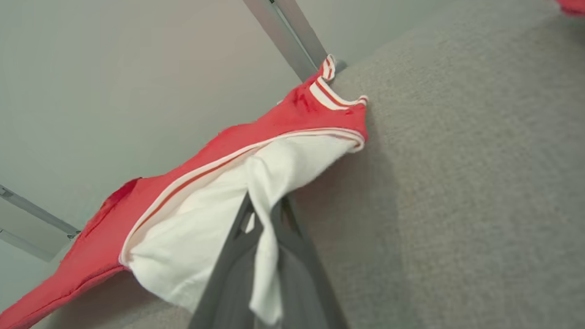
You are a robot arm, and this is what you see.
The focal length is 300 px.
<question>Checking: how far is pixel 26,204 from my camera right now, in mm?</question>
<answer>905 mm</answer>
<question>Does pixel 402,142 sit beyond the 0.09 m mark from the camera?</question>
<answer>yes</answer>
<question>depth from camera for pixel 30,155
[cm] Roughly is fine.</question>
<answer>77 cm</answer>
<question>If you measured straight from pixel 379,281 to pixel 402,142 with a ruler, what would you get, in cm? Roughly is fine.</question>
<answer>9 cm</answer>
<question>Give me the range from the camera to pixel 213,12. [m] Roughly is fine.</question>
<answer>0.56 m</answer>
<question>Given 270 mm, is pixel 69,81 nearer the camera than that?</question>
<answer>no</answer>
